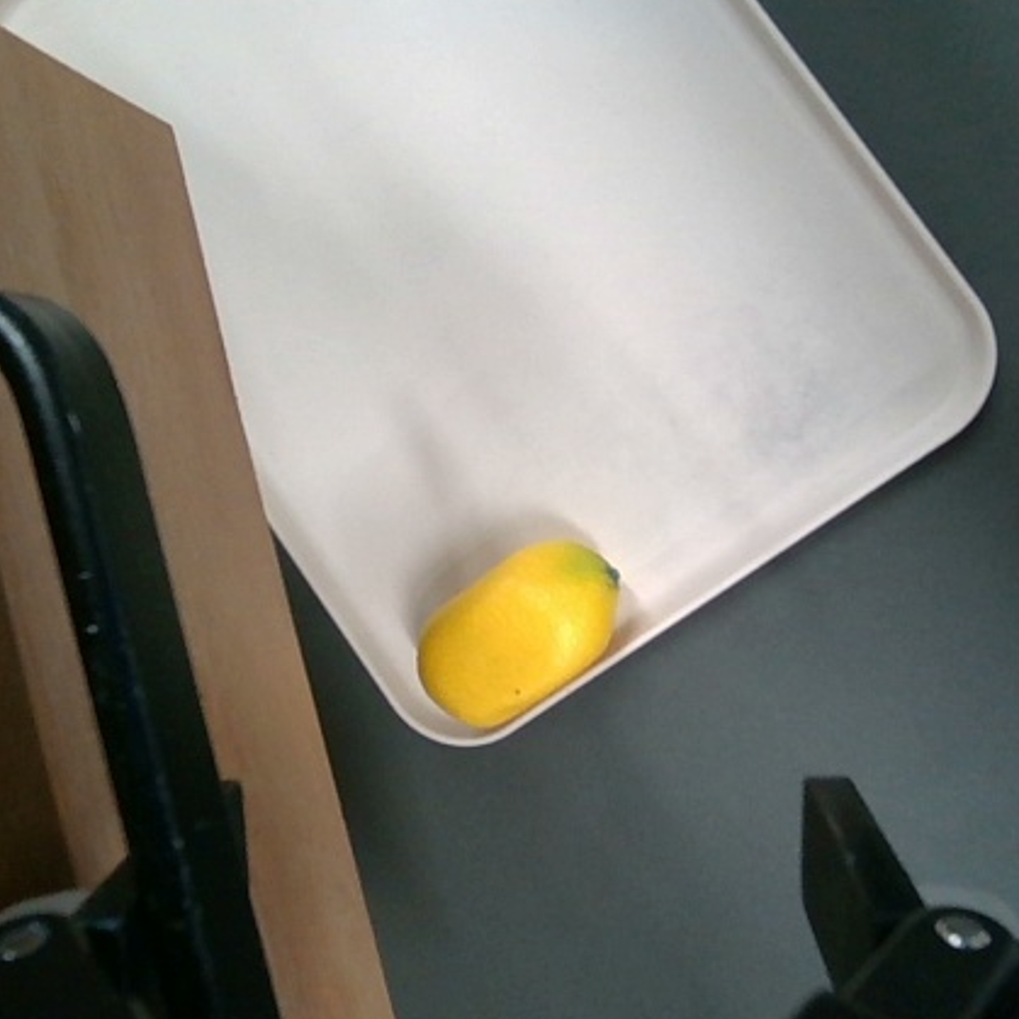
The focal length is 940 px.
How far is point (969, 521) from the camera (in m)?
0.340
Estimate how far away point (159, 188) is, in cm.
21.6
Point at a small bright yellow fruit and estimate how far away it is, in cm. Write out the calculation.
Location: (524, 631)
Edges: (431, 696), (611, 567)
Apparent size = sqrt((611 - 431)^2 + (696 - 567)^2) = 221 px
Actual size: about 8.0 cm
Depth = focal length * actual size / apparent size = 940 * 8.0 / 221 = 34.0 cm
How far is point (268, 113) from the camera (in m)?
0.377
